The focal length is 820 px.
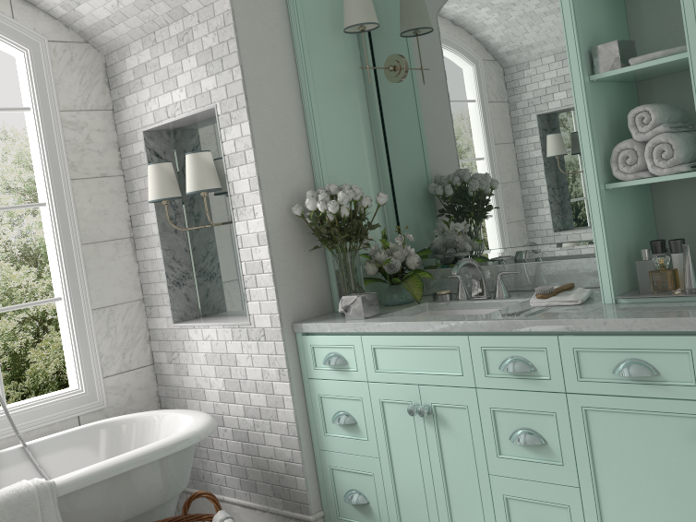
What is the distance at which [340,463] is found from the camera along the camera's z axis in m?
3.90

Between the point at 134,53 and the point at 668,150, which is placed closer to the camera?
the point at 668,150

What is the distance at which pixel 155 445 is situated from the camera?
3.59m

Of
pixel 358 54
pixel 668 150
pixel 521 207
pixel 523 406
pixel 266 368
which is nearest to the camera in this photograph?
pixel 668 150

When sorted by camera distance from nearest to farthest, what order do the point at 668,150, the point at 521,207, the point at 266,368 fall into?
the point at 668,150
the point at 521,207
the point at 266,368

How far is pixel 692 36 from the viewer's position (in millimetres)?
2731

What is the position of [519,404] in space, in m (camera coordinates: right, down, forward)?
(0.65, 0.55, 3.12)

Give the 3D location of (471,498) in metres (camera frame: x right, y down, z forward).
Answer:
(0.50, 0.97, 3.37)

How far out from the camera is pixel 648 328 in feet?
8.87

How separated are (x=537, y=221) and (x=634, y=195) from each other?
582mm

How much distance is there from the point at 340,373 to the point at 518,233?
106 cm

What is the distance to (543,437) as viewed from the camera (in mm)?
3078

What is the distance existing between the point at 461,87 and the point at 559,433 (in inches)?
69.7

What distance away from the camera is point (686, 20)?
274cm

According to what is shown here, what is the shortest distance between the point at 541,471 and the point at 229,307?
206 cm

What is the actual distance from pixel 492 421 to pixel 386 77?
1930 mm

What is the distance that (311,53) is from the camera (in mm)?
4118

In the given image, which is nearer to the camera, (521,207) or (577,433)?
(577,433)

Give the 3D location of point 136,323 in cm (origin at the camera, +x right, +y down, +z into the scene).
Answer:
(-122, 36, 475)

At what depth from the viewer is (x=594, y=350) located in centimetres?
286

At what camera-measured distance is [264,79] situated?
13.0 feet

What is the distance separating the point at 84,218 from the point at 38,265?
5473 mm

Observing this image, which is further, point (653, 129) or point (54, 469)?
point (54, 469)
